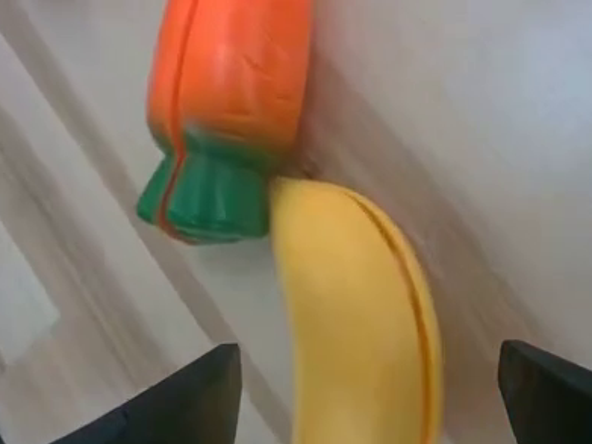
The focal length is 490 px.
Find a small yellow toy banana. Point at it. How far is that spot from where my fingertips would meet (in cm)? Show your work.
Where the fingertips would meet: pixel (371, 359), depth ≈ 10.9 cm
Small yellow toy banana: pixel (356, 364), depth ≈ 11.0 cm
Ahead = object depth - fingertip depth = 11.0 - 10.9 = 0.1 cm
Right of the fingertips ≈ -0.3 cm
Down from the fingertips ≈ 0.1 cm
Straight-line distance = √(ahead² + right² + down²) = √(0.1² + (-0.3)² + 0.1²) = 0.3 cm
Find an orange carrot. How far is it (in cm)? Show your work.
Pixel: (229, 82)
Edge pixels: (147, 112), (299, 126)
Span in the image = √((299 - 147)² + (126 - 112)²) = 153 px
Actual span ≈ 3.7 cm
Depth = focal length · actual span / span in the image = 490 · 3.7 / 153 = 11.8 cm
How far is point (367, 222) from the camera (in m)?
0.119
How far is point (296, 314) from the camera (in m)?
0.120
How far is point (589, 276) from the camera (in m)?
0.123
